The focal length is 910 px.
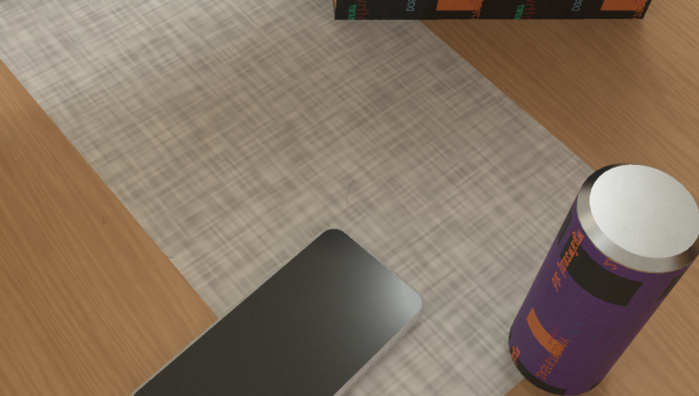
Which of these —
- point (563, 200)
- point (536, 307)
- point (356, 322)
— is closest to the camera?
point (536, 307)

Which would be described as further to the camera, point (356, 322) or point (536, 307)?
point (356, 322)

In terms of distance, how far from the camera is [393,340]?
464 mm

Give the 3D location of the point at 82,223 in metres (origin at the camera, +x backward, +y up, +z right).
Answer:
(-0.498, -0.014, -0.146)

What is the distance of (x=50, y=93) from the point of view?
0.547 meters

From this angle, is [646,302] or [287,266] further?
[287,266]

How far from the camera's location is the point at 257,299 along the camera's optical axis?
1.544 ft

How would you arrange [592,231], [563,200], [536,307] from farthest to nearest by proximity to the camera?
1. [563,200]
2. [536,307]
3. [592,231]

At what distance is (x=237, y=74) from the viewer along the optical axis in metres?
0.567

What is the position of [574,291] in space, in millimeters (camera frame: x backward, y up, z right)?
(-387, -40, 96)

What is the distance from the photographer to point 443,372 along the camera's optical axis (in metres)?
0.465

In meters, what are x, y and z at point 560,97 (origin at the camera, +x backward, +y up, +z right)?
(-0.577, 0.063, 0.134)

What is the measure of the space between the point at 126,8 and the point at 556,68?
282 millimetres

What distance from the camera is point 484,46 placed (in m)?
0.597

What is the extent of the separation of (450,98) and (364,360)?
19.1cm

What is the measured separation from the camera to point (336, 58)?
581 mm

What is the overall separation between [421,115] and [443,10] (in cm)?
8.5

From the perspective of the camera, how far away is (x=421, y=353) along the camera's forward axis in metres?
0.470

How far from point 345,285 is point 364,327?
2.6cm

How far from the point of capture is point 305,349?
457 millimetres

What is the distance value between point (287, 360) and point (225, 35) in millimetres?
233

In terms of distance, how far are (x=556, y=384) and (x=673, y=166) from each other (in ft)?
0.589

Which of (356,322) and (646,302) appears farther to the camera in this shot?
(356,322)
